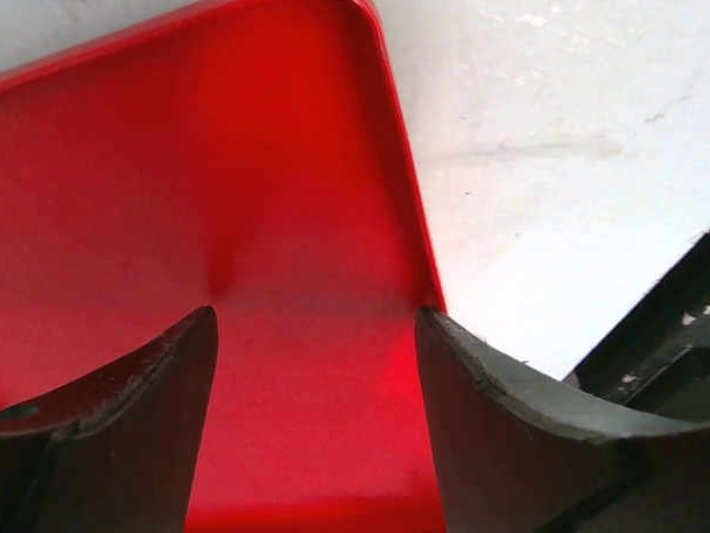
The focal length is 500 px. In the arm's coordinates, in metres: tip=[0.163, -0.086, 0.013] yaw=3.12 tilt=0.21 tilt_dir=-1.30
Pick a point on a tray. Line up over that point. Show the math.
Tray: pixel (166, 174)
Where the gripper would land: (316, 300)
Gap right in the picture ≈ -0.037 m
Gap up in the picture ≈ 0.043 m
Picture right, in the arm's axes = (cos(yaw), sin(yaw)) = (cos(3.12), sin(3.12)) = (-1.000, 0.022)
Picture up, in the arm's axes = (-sin(yaw), cos(yaw)) = (-0.022, -1.000)
Move = gap right × picture right + gap up × picture up = -0.037 × (-1.000, 0.022) + 0.043 × (-0.022, -1.000) = (0.036, -0.044) m
New position = tip + move = (0.163, -0.086) + (0.036, -0.044) = (0.199, -0.130) m
Distance to move = √(0.036² + (-0.044)²) = 0.057 m
Lined up before moving (within 0.02 m)? 0.057 ≥ 0.02, so no
